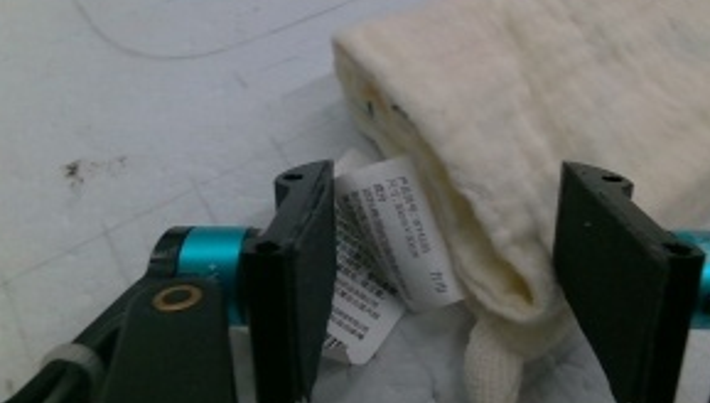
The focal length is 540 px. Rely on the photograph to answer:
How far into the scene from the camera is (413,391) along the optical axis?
10.1cm

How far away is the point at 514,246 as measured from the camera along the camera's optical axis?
8.9cm

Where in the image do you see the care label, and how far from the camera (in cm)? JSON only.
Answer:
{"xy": [391, 242], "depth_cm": 10.2}

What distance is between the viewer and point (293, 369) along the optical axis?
0.233 ft

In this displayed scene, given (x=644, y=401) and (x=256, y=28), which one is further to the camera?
(x=256, y=28)

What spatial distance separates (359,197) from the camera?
0.340ft

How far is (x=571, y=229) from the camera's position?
8.0cm

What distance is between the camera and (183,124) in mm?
128

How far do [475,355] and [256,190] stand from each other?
0.190 feet

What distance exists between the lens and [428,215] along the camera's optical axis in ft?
0.329

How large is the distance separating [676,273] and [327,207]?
0.163 ft

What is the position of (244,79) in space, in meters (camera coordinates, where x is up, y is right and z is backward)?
(0.030, -0.027, -0.135)

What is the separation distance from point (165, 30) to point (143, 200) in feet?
0.166

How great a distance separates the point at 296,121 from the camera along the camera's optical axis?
129mm

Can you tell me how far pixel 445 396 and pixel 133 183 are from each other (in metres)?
0.080

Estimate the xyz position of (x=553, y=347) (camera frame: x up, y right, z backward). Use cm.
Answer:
(-2.9, 4.0, -10.4)

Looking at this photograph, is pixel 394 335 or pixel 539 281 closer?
pixel 539 281
